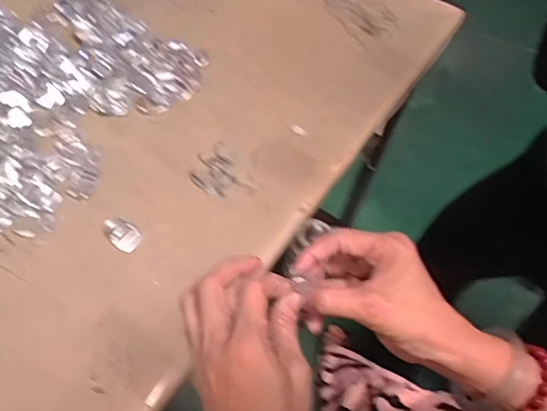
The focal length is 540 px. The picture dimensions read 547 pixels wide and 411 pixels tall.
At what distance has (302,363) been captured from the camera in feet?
1.108

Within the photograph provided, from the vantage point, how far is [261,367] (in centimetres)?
31.6

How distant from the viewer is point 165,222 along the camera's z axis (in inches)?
22.72

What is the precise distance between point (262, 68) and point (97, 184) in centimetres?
28.1

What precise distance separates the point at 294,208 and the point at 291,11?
33.9 centimetres

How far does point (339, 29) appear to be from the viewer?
30.61 inches

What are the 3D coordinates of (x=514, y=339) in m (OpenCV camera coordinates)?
(0.166, 0.092, 0.404)

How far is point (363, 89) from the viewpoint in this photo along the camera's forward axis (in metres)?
0.723

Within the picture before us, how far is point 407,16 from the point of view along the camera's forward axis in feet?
2.675

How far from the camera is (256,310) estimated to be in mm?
335

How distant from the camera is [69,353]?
0.506m

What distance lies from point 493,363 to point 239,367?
17.8cm

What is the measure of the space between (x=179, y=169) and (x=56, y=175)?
13.8 cm

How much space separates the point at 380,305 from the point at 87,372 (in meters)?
0.292

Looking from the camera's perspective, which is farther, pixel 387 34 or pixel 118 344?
pixel 387 34

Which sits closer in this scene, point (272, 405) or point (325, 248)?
point (272, 405)

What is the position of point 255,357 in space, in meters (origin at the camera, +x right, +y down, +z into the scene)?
(-0.011, 0.087, 0.317)

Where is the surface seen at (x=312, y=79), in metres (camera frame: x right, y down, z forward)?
(0.050, -0.164, 0.712)

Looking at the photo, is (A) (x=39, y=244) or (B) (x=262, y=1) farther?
(B) (x=262, y=1)

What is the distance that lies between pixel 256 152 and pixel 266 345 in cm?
34.7

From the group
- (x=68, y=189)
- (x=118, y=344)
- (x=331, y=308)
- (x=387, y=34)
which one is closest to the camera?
(x=331, y=308)

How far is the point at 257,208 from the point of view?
0.603m

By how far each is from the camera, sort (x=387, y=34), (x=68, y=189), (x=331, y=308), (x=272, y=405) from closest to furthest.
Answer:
1. (x=272, y=405)
2. (x=331, y=308)
3. (x=68, y=189)
4. (x=387, y=34)
